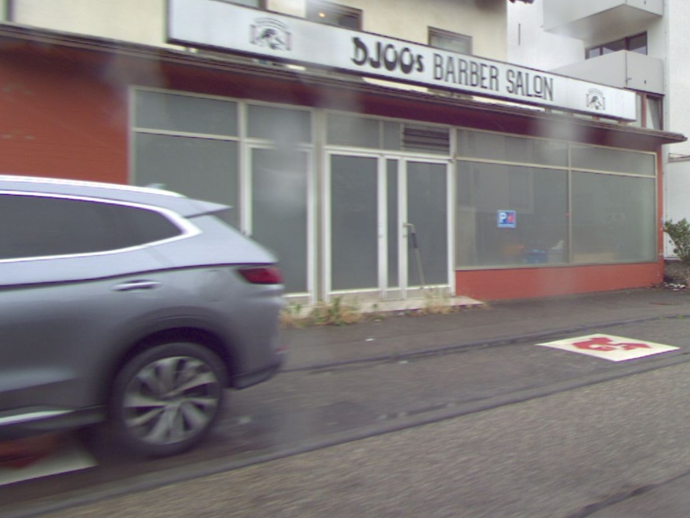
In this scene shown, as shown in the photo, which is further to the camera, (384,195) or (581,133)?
(581,133)

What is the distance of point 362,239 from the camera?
10.4m

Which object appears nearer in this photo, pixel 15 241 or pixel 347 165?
pixel 15 241

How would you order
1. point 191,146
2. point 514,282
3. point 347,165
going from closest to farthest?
point 191,146, point 347,165, point 514,282

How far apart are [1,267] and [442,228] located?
7.95m

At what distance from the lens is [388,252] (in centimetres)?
1055

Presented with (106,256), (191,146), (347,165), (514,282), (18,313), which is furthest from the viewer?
(514,282)

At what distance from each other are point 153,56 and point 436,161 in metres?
4.74

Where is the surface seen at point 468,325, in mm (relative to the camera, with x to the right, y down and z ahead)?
(1650, 855, 8679)

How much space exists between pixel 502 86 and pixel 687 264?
6440 mm

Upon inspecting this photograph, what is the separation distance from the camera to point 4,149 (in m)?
8.05

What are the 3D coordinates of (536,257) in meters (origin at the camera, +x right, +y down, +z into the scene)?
(3.65, -0.02, 12.18)

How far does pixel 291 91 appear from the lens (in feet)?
31.8

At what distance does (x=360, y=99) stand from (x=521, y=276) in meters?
4.41

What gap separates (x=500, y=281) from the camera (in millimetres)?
11693

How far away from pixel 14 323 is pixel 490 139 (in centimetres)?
911

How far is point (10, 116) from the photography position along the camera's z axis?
26.5 feet

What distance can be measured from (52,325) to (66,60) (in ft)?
17.3

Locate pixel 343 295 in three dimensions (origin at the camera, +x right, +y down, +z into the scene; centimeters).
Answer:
(1, 49, 957)

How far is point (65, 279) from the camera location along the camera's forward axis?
13.4 feet

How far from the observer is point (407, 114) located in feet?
35.0

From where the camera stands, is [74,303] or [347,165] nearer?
[74,303]

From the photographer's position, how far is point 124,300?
4.19 meters
